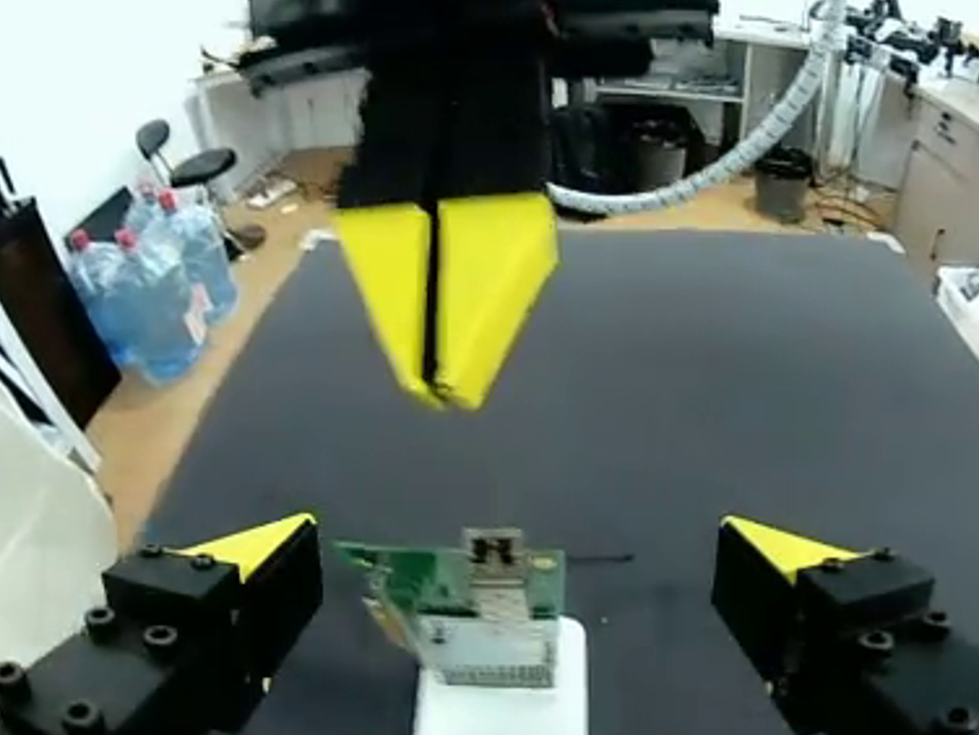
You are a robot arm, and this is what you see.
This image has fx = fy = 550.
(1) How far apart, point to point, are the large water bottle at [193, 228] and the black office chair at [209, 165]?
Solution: About 503 mm
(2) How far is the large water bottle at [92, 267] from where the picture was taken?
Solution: About 1403 mm
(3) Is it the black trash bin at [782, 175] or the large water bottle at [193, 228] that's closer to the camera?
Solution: The large water bottle
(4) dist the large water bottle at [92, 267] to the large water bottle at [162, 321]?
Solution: About 339 mm
